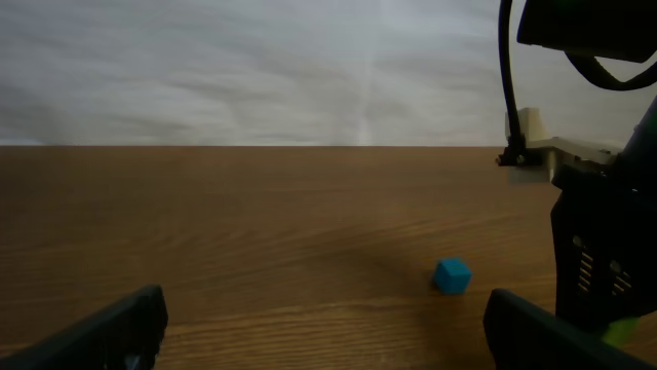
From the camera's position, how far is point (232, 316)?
0.301m

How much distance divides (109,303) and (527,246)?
0.487 m

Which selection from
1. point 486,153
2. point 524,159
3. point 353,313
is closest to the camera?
point 524,159

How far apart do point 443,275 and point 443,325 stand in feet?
0.176

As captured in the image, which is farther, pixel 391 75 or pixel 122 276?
pixel 391 75

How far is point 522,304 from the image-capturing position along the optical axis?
0.270 ft

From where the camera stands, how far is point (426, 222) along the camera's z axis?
465 millimetres

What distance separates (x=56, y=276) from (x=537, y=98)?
87.3 centimetres

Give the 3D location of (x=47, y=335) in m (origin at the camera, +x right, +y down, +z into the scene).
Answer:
(-0.221, 0.121, 0.266)

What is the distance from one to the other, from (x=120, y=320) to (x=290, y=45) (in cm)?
54.8

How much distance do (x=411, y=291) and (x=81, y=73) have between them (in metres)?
0.566

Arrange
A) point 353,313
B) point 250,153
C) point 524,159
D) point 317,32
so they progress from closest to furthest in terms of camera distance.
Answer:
point 524,159 < point 353,313 < point 317,32 < point 250,153

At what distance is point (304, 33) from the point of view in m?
0.554

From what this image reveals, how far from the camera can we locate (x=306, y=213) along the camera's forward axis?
0.456 m

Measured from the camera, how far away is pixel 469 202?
1.721ft

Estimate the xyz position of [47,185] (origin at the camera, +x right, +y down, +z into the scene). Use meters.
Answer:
(-0.373, 0.000, 0.450)

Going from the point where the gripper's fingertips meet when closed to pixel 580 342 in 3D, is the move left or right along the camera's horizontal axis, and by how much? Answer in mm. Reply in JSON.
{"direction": "right", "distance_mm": 51}

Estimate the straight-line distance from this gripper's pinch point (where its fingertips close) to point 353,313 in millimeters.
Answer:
238

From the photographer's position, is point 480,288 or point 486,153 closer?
point 480,288

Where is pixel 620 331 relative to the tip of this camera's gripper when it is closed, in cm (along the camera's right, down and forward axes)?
(17.5, 5.0, 9.7)

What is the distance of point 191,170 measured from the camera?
0.529 metres

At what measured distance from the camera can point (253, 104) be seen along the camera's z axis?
1.950ft

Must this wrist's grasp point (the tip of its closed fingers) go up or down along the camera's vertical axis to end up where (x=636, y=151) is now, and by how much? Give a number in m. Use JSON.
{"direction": "up", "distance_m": 0.054}

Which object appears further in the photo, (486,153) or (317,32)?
(486,153)

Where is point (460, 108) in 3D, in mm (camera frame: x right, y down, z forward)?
(289, -161, 689)

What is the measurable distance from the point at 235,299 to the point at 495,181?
0.504 metres

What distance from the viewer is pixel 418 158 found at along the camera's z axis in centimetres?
65.9
